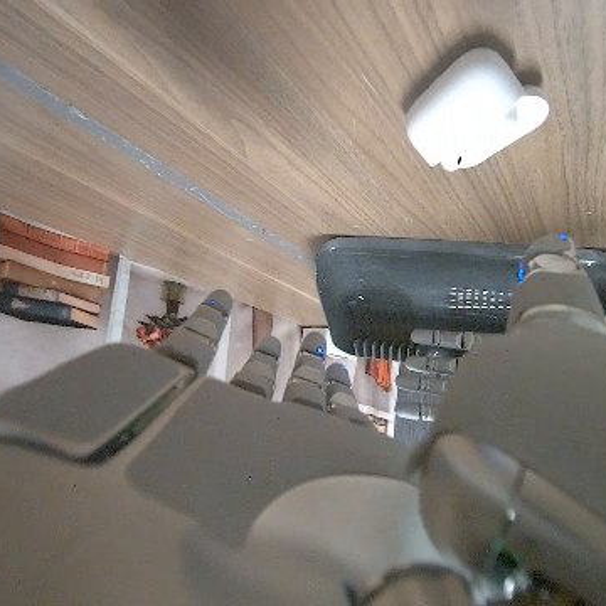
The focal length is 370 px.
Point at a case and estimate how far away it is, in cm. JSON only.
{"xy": [477, 108], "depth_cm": 18.1}
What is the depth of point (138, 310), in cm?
55.8
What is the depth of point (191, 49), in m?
0.20
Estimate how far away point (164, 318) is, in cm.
59.0
